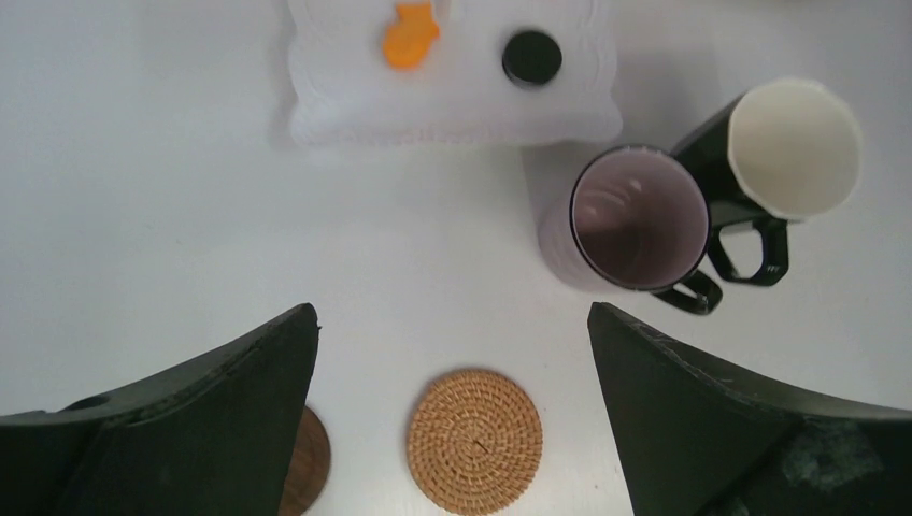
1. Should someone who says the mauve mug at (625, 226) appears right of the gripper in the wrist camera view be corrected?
no
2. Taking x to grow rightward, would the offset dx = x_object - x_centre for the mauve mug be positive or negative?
positive
